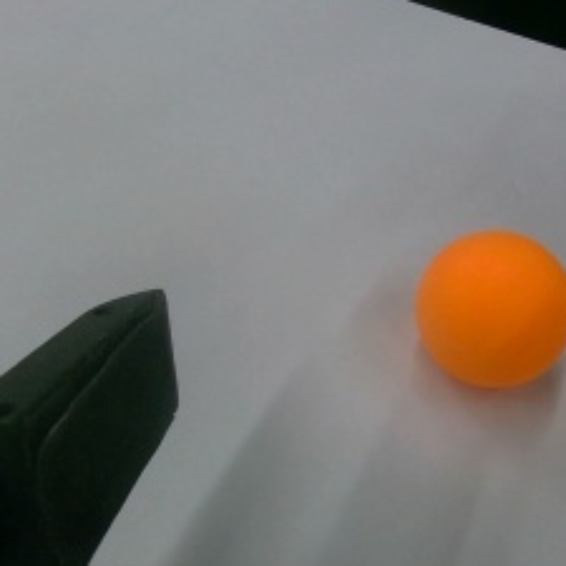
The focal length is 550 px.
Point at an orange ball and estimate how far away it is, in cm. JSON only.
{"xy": [494, 303], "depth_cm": 12.4}
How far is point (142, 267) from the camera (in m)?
0.16
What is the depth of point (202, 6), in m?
0.29
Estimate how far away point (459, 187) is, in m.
0.21
